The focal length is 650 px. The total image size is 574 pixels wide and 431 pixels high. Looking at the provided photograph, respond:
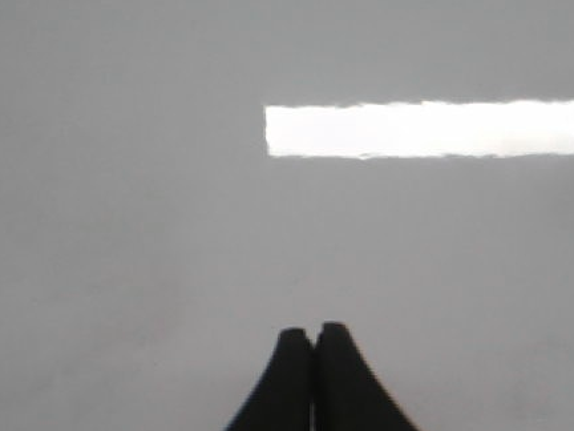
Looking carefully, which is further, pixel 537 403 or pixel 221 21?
pixel 221 21

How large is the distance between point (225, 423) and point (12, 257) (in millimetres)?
120

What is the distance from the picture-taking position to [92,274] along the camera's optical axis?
0.286 m

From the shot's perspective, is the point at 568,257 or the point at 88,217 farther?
the point at 88,217

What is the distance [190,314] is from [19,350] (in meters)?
0.073

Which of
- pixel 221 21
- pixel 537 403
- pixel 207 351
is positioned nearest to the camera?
pixel 537 403

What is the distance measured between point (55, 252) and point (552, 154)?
0.219 meters

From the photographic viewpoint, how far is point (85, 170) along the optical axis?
0.991 ft

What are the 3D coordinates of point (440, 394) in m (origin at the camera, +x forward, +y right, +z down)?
(0.250, 0.059, 0.069)

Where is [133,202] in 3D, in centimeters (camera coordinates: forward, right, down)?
(29.4, -6.8, -0.6)

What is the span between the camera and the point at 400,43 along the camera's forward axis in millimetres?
301

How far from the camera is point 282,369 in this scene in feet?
0.318

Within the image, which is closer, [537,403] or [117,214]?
[537,403]

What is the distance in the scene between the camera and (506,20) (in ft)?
0.973

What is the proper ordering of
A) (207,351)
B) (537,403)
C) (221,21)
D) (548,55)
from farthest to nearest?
(221,21), (548,55), (207,351), (537,403)

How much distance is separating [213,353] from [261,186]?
0.241 feet

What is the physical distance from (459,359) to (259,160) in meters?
0.120

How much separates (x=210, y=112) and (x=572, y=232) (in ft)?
0.546

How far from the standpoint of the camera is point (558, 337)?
25.0 cm

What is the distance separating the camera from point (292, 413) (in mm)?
85

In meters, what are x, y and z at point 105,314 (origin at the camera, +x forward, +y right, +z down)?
(0.279, -0.076, 0.041)

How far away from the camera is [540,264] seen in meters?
0.260

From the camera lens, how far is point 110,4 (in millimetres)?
329
